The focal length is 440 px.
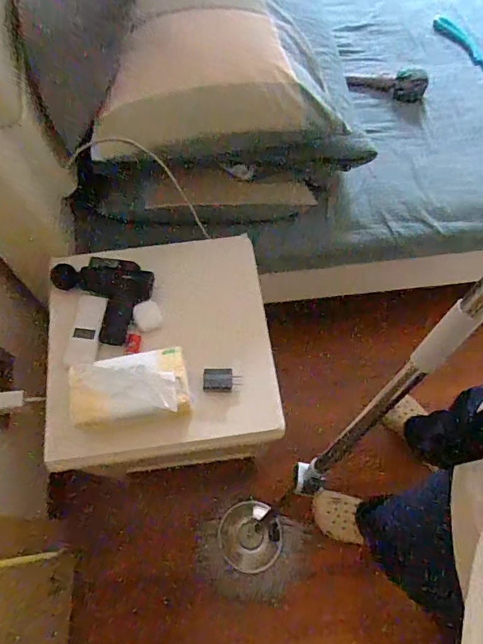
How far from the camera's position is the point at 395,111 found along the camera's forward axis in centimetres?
108.1

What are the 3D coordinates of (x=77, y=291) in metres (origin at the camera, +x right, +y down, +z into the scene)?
(-0.283, -0.053, 0.764)

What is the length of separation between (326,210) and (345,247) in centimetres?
9.4

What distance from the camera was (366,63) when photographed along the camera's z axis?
113.5 centimetres

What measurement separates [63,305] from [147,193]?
0.800ft

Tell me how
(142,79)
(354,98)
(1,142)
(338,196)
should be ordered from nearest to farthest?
(1,142) → (142,79) → (338,196) → (354,98)

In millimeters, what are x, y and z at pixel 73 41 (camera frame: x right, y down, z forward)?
(-279, -466, 733)

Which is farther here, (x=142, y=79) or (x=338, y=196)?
(x=338, y=196)

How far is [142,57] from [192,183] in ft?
0.71

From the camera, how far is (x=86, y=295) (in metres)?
0.76

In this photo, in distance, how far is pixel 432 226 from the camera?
3.230ft

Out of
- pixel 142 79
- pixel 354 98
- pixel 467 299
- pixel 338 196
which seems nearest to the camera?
pixel 467 299

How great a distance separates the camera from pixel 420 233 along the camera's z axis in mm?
978

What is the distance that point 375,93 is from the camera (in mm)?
1092

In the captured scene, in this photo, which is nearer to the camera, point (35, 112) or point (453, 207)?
point (35, 112)

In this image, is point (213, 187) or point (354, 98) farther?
point (354, 98)

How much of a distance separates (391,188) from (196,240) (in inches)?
18.87

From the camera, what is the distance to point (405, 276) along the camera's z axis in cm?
101.6

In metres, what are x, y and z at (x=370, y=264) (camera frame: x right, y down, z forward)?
(0.291, -0.130, 0.995)

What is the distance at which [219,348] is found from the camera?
783mm

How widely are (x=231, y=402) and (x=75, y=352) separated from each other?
0.28 metres

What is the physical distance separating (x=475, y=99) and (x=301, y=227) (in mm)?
600

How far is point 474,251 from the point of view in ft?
3.22
